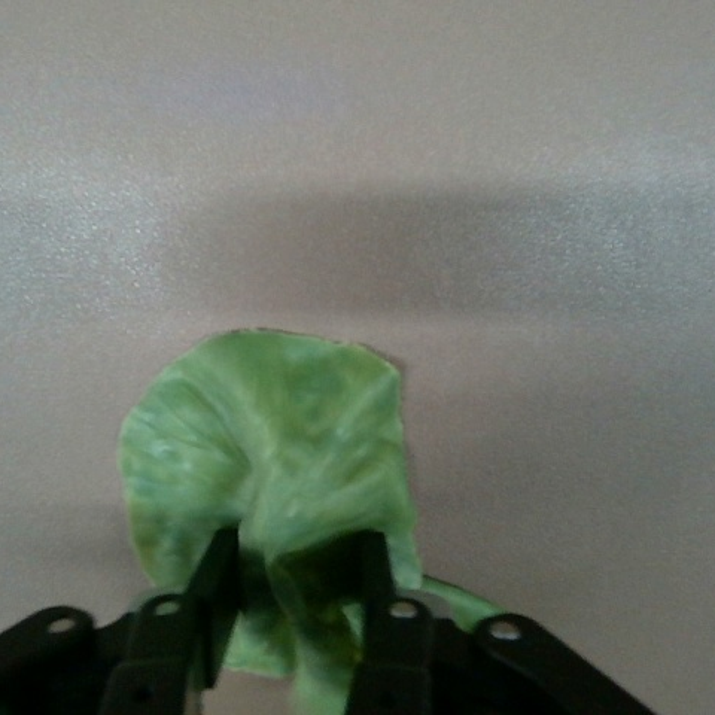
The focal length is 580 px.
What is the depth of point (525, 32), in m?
0.137
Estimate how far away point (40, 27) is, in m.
0.132
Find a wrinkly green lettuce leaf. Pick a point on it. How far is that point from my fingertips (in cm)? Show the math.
Where the fingertips would meet: at (299, 582), depth: about 16.4 cm
Wrinkly green lettuce leaf: at (268, 432), depth: about 13.6 cm
Forward = object depth - fingertip depth = 13.6 - 16.4 = -2.8 cm
Right of the fingertips: about -0.5 cm
Down from the fingertips: about -4.6 cm
Total distance = sqrt(forward^2 + right^2 + down^2) = sqrt((-2.8)^2 + (-0.5)^2 + (-4.6)^2) = 5.4 cm
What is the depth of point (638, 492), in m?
0.163
